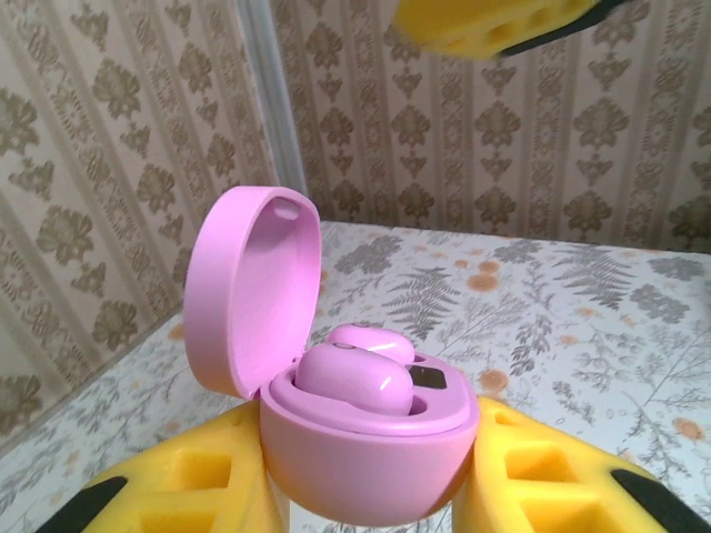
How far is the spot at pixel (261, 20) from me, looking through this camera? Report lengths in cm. 71 centimeters.
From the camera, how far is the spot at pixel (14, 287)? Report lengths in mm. 468 millimeters.
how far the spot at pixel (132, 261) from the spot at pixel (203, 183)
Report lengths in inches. 7 inches.
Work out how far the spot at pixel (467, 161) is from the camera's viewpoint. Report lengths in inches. 28 inches.
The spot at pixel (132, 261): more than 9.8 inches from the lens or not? Yep.
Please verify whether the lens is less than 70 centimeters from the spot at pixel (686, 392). Yep.
